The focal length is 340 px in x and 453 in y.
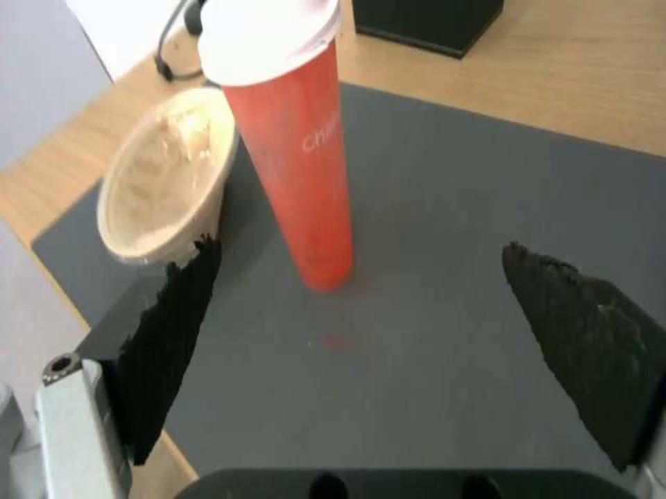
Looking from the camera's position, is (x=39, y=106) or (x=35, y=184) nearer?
(x=35, y=184)

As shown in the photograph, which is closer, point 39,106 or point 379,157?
point 379,157

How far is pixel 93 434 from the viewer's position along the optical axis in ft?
0.20

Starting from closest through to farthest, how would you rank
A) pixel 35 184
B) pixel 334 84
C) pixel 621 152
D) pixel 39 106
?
pixel 334 84 → pixel 621 152 → pixel 35 184 → pixel 39 106

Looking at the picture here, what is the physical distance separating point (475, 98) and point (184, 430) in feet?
1.38

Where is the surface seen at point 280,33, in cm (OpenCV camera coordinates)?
(-2.8, -8.5, 17.7)

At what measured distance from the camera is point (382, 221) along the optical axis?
352 millimetres

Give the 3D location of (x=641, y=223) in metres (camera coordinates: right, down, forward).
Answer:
(0.265, -0.016, 0.287)

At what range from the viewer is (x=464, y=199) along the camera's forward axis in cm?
34.3

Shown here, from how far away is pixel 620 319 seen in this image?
78 millimetres

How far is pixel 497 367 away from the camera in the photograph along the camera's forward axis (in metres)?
0.25

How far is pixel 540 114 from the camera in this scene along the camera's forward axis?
385mm

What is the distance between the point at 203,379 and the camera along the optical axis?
304 mm

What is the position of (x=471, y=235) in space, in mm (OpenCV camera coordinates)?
(131, -10, 319)

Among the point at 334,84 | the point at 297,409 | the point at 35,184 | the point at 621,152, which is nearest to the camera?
the point at 334,84

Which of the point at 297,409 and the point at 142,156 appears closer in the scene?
the point at 297,409

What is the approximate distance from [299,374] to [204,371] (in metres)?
0.09

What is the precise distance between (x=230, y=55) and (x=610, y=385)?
0.632ft

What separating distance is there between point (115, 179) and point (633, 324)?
1.424ft

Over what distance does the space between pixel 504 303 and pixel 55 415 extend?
289 mm

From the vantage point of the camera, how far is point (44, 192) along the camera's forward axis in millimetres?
524

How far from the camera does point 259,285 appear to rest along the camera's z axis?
344 millimetres

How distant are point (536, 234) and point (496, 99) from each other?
171mm
